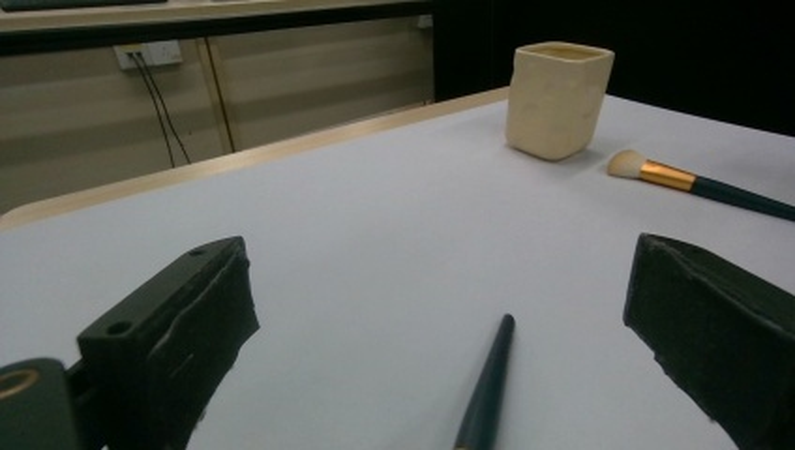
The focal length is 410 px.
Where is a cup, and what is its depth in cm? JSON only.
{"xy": [561, 70], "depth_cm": 39.3}
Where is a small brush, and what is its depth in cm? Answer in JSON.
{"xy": [630, 165], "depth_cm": 40.9}
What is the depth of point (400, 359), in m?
0.231
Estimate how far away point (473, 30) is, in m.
1.290
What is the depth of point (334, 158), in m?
0.460
